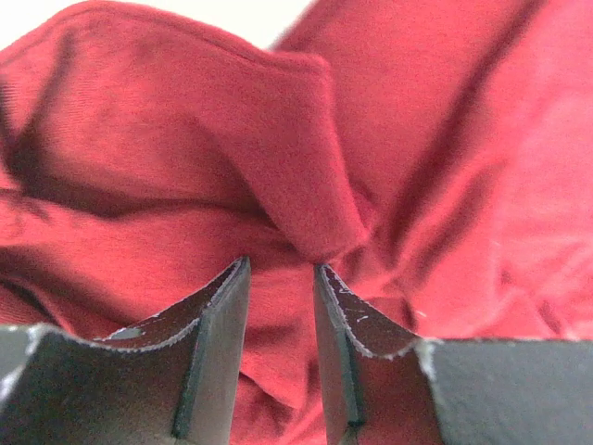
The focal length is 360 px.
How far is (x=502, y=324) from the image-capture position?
0.684 feet

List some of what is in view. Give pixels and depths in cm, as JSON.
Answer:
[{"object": "t-shirt", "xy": [185, 139], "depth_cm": 11.5}]

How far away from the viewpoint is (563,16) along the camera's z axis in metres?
0.135

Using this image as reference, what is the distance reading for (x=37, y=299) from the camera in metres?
0.117

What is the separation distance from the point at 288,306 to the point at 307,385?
0.046 metres

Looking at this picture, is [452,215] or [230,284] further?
[452,215]

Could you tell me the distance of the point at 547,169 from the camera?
17.9cm

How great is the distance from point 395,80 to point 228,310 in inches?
3.92

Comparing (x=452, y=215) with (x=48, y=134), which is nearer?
(x=48, y=134)

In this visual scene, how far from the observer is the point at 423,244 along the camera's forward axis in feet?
0.495

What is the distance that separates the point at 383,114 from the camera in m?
0.138

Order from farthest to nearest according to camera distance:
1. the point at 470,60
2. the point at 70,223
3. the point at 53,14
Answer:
the point at 470,60 → the point at 70,223 → the point at 53,14

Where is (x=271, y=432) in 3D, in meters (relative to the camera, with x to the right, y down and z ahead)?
(-0.012, 0.107, 0.185)

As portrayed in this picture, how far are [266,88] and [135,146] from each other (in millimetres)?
44

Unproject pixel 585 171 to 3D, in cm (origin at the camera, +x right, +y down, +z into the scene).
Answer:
(15.3, -2.8, 19.0)

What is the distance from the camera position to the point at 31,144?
0.103 meters

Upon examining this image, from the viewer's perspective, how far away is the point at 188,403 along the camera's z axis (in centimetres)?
7.0

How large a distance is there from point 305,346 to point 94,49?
0.144 m
